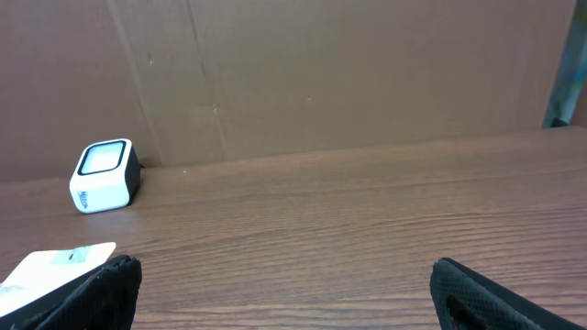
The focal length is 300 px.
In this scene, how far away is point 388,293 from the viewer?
0.299 metres

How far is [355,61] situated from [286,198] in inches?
11.73

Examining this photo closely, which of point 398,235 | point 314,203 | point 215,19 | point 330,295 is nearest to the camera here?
point 330,295

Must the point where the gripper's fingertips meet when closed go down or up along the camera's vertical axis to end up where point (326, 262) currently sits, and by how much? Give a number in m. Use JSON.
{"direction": "down", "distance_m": 0.081}

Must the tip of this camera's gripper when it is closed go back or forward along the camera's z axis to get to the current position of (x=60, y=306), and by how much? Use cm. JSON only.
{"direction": "back", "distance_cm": 3.1}

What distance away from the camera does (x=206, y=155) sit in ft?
2.159

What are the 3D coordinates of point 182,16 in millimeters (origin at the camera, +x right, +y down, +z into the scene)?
(-197, -268, 535)

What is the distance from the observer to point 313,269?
34.0 cm

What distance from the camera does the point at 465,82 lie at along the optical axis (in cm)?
59.1

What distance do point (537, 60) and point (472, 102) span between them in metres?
0.135

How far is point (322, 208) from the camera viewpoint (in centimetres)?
44.9

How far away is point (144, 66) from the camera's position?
0.574m

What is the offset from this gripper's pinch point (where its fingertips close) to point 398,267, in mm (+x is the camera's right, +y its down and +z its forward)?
(119, 80, 234)

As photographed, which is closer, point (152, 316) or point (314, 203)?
point (152, 316)

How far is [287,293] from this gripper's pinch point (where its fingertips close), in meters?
0.241

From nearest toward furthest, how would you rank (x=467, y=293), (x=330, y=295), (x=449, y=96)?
(x=467, y=293) → (x=330, y=295) → (x=449, y=96)

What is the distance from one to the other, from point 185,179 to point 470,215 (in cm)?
49.5

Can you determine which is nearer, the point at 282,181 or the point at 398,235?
the point at 398,235

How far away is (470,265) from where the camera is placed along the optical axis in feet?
1.046

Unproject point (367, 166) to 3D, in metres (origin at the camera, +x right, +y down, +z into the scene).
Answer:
(0.143, 0.005, 0.555)

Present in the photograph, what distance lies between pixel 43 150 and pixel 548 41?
1.064m

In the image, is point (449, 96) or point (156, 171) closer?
point (449, 96)

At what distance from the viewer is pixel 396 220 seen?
40.2 centimetres

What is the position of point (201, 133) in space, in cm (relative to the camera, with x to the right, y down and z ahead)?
(-19.1, -6.5, 63.6)

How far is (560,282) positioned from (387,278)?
0.163 metres

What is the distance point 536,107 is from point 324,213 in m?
0.529

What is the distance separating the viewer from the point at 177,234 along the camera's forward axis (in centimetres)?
43.1
